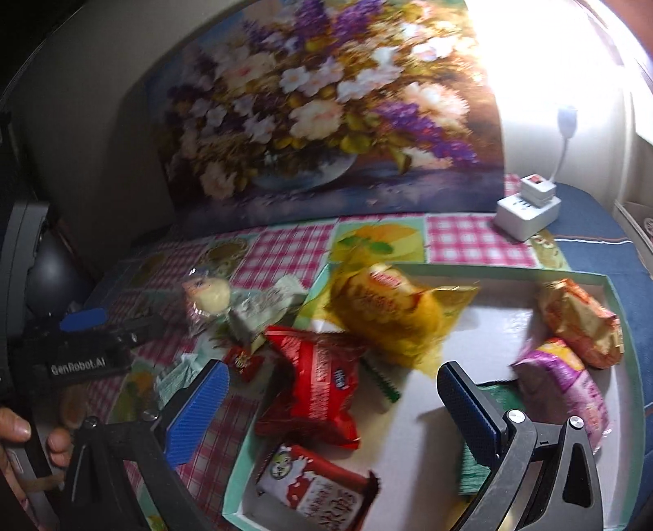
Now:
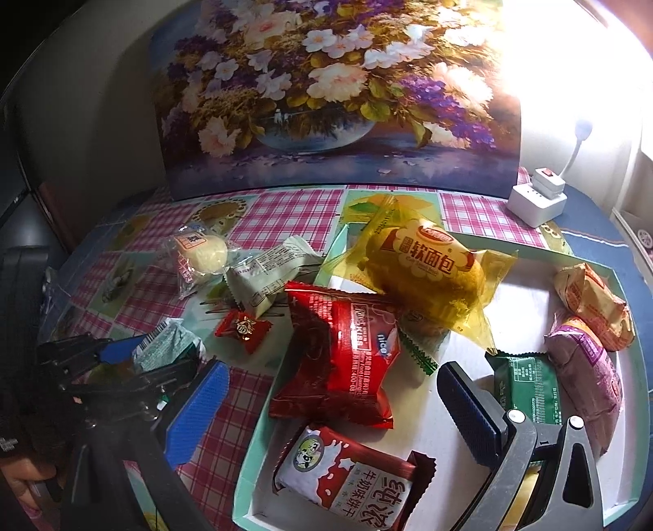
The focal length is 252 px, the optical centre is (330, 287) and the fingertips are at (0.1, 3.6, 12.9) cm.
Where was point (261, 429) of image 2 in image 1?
[248, 443]
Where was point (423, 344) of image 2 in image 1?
[392, 373]
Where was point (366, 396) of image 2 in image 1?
[325, 422]
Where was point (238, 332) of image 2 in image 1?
[236, 365]
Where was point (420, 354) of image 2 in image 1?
[385, 384]
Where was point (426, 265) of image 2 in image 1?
[375, 309]
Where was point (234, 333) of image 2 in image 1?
[234, 366]
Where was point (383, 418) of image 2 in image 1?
[349, 440]
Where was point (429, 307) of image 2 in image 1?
[386, 344]
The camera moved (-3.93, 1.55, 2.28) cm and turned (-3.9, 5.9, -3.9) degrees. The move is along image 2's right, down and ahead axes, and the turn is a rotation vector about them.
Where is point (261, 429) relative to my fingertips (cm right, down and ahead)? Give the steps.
In image 1: (248, 443)
Lens distortion: too large to triangulate
Depth by eye ≈ 11.6 cm
Right of the camera ≈ -3.7 cm
Down from the camera ≈ 7.6 cm
From the fingertips = (right, down, depth) - fingertips = (-3.7, 7.6, 11.6) - (0.1, 3.6, 12.9) = (-3.8, 4.0, -1.3) cm
Is that point where the fingertips would close? no
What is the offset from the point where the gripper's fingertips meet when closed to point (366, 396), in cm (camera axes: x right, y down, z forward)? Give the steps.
In image 1: (325, 422)
Lens distortion: noticeable, but triangulation still works here
Corrected for the turn = (325, 422) rotated by (3.9, -5.9, 3.9) degrees = (291, 400)
Disparity in x = 291 - 366 = -75 px
Pixels from centre = 291 - 330 = -39 px
Depth = (focal length * move right - pixels from centre * move ahead) / disparity = (252 * (-3.93) - (-39) * 2.28) / (-75) = (-990.36 - (-88.92)) / (-75) = -901.44 / (-75) = 12.0 cm
Right of the camera ≈ 1.8 cm
Down from the camera ≈ 5.6 cm
From the fingertips = (right, down, depth) - fingertips = (1.8, 5.6, 12.0) - (0.1, 3.6, 12.9) = (1.7, 2.0, -0.9) cm
Is that point where the fingertips would close? maybe
